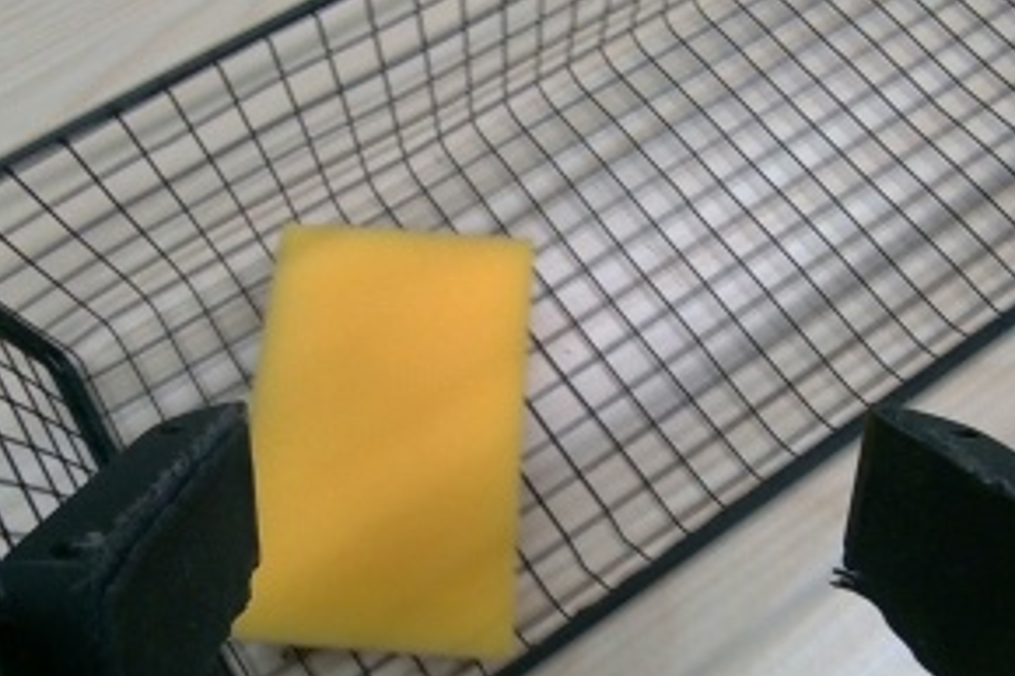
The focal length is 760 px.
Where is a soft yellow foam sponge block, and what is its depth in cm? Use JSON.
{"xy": [386, 401], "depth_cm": 18.5}
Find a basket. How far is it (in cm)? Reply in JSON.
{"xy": [813, 166], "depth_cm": 24.2}
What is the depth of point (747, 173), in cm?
24.2
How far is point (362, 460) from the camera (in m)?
0.18
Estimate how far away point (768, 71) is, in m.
0.25
